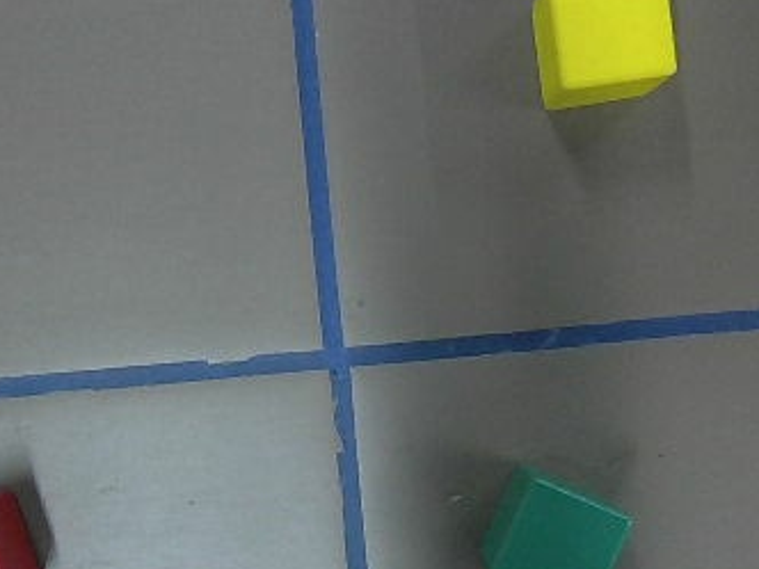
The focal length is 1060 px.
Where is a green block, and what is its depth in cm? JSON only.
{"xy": [554, 540], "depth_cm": 46.8}
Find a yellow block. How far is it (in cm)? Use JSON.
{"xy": [600, 19], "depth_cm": 44.7}
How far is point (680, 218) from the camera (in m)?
0.504
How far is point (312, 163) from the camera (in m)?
0.504
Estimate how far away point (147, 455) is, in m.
0.521
